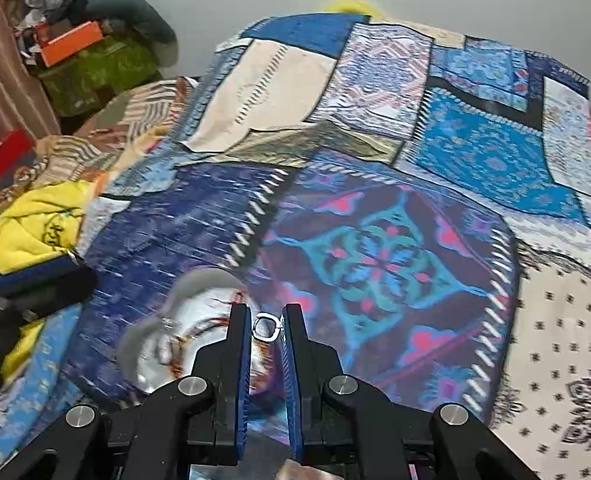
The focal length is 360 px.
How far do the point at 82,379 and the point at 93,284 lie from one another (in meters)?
0.130

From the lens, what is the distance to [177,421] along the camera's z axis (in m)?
0.066

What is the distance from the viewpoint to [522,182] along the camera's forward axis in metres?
0.419

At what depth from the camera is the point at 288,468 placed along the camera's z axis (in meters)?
0.179

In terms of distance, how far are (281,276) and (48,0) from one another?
1781 millimetres

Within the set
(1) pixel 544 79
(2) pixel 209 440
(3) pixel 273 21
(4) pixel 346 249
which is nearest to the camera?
(2) pixel 209 440

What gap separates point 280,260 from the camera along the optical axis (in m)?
0.271

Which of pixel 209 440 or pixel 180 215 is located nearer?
pixel 209 440

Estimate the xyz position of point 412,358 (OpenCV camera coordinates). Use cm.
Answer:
(7.6, 7.6, 21.6)

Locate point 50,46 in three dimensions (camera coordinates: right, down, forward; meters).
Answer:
(-1.006, -0.811, 1.082)

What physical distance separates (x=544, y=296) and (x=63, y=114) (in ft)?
6.421

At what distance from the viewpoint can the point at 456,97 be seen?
20.74 inches

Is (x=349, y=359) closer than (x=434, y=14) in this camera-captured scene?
Yes

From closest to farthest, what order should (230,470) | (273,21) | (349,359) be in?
(230,470)
(349,359)
(273,21)

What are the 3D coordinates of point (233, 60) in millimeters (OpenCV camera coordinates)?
(-109, -334, 602)

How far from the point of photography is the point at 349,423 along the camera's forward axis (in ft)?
0.234

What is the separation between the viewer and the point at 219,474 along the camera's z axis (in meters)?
0.174

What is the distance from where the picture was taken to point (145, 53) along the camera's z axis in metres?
1.484

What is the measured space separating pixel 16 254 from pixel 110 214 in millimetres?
211

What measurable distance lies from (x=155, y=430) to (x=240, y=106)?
565mm

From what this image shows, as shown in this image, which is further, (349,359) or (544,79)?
(544,79)

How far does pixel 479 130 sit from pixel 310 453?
57.1 centimetres

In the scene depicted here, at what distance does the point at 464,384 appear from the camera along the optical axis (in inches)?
7.93
